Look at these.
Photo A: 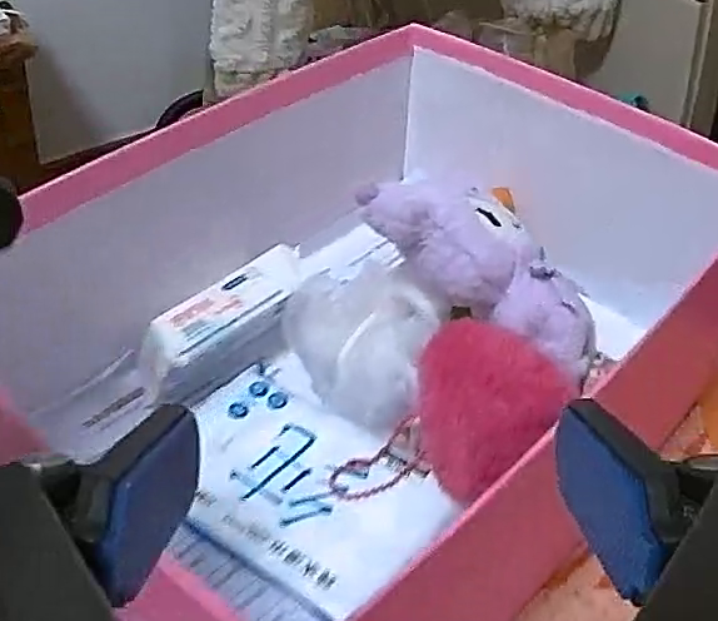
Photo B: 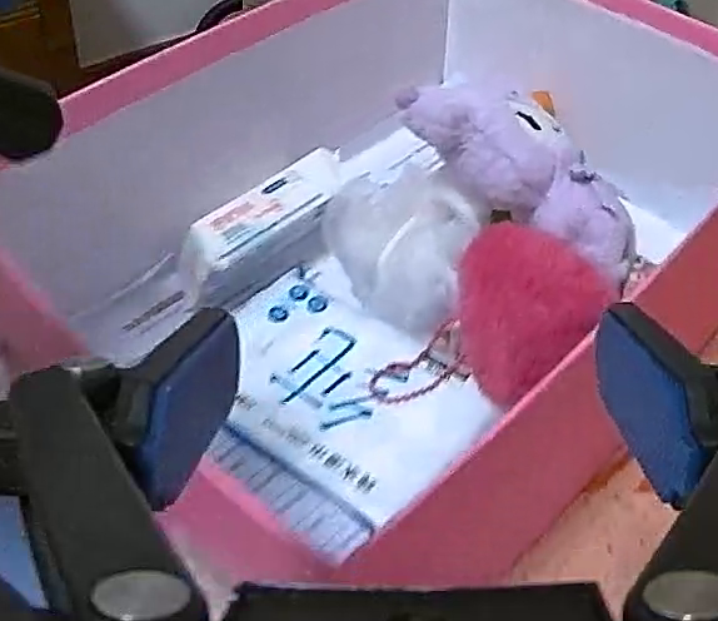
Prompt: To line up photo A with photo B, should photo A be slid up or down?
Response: up

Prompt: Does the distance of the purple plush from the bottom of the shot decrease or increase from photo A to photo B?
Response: increase

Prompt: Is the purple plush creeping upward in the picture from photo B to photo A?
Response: no

